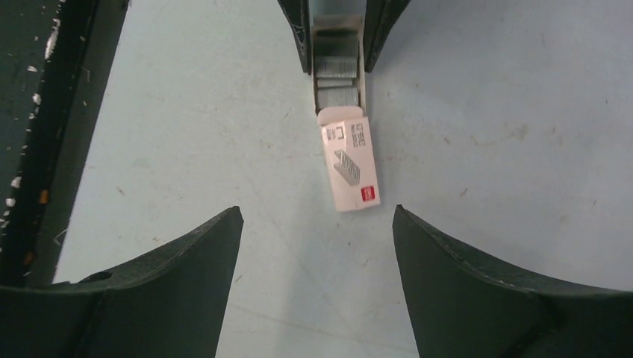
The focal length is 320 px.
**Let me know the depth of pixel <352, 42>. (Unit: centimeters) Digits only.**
19.7

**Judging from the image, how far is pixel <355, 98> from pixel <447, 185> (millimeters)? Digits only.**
87

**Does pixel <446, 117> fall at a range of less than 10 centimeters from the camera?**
no

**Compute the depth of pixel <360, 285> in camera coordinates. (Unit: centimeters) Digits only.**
22.2

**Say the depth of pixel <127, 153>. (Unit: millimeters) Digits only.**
203

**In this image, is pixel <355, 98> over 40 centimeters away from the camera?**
no

